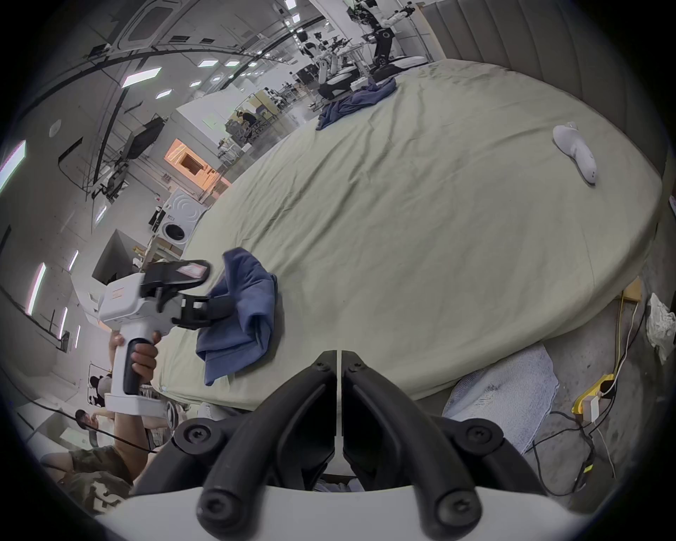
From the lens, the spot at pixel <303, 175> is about 48.6 centimeters away.
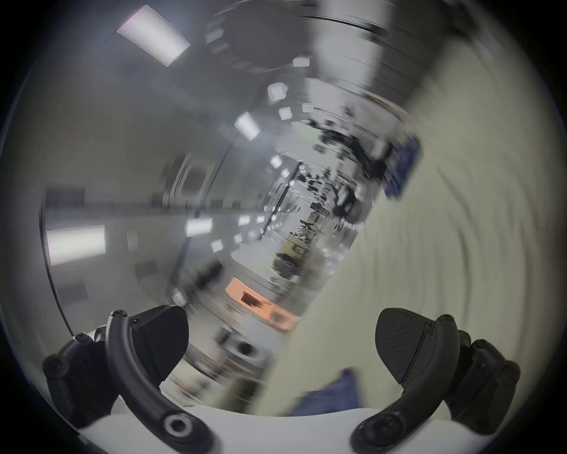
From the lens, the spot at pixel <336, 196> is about 432.3 centimeters away.
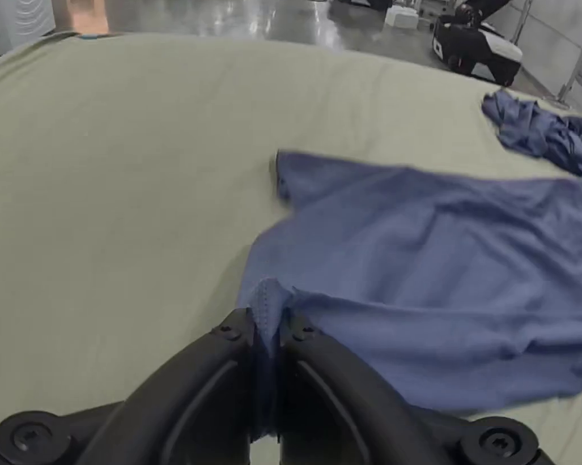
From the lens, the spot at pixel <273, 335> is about 10.5 centimeters away.
